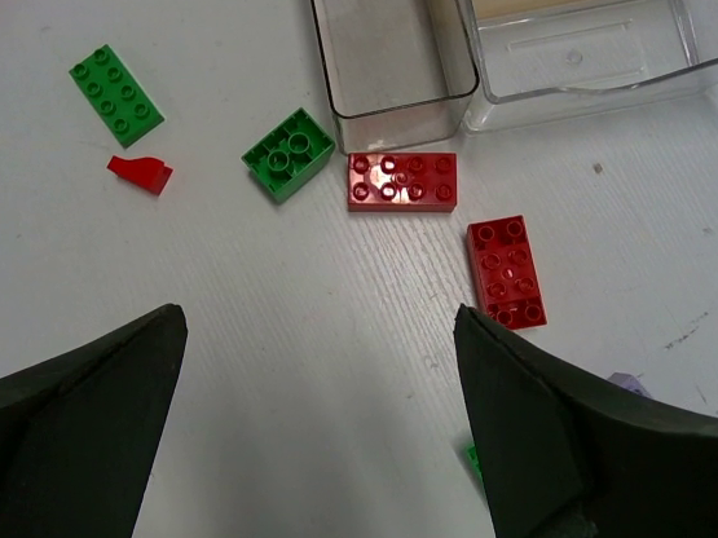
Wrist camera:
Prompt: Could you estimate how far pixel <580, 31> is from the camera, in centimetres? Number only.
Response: 32.5

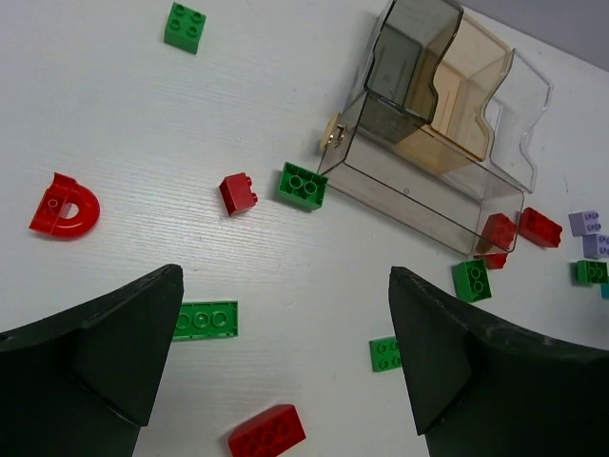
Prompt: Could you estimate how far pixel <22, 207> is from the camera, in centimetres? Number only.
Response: 29.8

